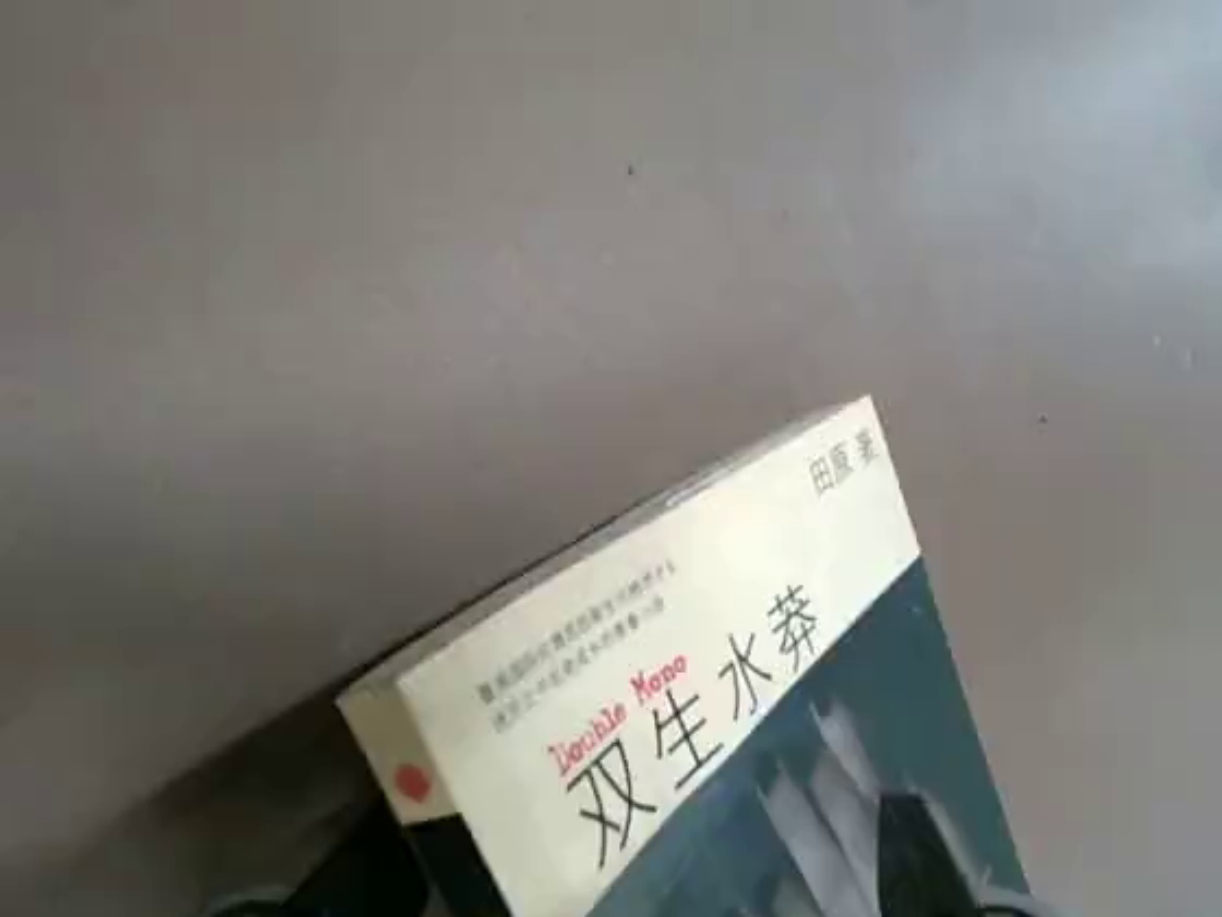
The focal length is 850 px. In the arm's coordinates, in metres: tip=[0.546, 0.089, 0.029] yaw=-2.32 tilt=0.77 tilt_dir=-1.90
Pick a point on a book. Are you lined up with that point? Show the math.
Book: pixel (721, 723)
Spot straight below the gripper: (657, 810)
Error right in the image: about 0.016 m
Error up in the image: about 0.015 m
Image right, in the arm's axes = (cos(yaw), sin(yaw)) = (cos(-2.32), sin(-2.32)) = (-0.681, -0.732)
Image up, in the arm's axes = (-sin(yaw), cos(yaw)) = (0.732, -0.681)
Move = error right * image right + error up * image up = 0.016 * (-0.681, -0.732) + 0.015 * (0.732, -0.681) = (0.000, -0.022) m
Target = tip + move = (0.546, 0.089) + (0.000, -0.022) = (0.546, 0.067) m
Length of the move = sqrt(0.000^2 + (-0.022)^2) = 0.022 m
Lined up (within 0.02 m)? 0.022 >= 0.02, so no
